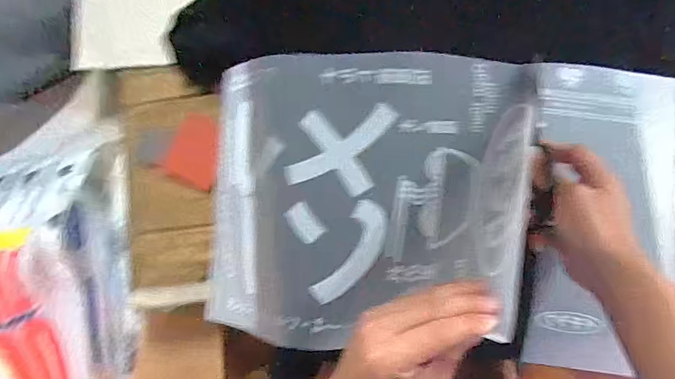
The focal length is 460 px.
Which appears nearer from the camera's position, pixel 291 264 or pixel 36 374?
pixel 291 264

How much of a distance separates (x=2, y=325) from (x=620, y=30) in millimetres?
914

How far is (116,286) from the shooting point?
755mm

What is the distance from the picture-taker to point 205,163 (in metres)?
0.693

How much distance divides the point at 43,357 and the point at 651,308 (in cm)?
73.3

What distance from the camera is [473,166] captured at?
17.46 inches

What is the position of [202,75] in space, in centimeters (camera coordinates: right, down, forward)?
(-18.2, -15.6, 68.1)

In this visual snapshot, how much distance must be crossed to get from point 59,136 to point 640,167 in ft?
2.708

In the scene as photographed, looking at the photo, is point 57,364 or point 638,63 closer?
point 638,63

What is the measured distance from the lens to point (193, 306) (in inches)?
28.01

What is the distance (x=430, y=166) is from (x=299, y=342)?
0.226 m

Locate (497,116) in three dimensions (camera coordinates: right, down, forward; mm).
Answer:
(165, -74, 459)

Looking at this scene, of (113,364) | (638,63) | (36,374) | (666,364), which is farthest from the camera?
(113,364)

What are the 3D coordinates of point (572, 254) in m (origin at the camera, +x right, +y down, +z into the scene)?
(0.195, 0.054, 0.355)

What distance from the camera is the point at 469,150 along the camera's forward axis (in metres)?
0.458

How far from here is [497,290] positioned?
1.066 feet

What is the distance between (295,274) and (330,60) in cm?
23.2

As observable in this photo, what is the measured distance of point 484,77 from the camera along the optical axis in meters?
0.476

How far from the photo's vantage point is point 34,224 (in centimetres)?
64.0

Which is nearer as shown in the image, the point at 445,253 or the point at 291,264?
the point at 445,253

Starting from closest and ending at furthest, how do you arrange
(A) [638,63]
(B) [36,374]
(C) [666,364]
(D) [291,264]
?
(C) [666,364], (D) [291,264], (A) [638,63], (B) [36,374]

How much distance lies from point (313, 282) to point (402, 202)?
123mm

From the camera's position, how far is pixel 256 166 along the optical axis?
531 millimetres
